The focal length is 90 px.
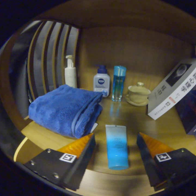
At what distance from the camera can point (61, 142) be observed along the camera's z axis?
0.482ft

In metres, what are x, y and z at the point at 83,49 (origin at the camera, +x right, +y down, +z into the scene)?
(-0.074, -0.239, 0.334)

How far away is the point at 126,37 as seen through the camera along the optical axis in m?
0.26

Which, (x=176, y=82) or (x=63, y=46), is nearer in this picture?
(x=176, y=82)

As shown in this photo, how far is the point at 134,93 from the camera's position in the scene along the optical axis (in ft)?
0.83

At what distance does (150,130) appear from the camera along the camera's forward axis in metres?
0.17

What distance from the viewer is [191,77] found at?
0.11 meters

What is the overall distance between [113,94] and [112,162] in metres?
0.24

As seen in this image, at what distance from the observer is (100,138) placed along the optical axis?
16.4 cm

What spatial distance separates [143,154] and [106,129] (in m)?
0.10

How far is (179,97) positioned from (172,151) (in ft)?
0.56

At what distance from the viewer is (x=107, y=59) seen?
32.6cm

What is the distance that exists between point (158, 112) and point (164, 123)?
0.05 meters

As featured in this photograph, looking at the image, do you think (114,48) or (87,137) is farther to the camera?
(114,48)

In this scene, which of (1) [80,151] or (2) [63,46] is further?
(2) [63,46]

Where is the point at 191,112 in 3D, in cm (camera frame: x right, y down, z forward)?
(25.4, 4.5, 14.0)

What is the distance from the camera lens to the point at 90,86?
0.41m
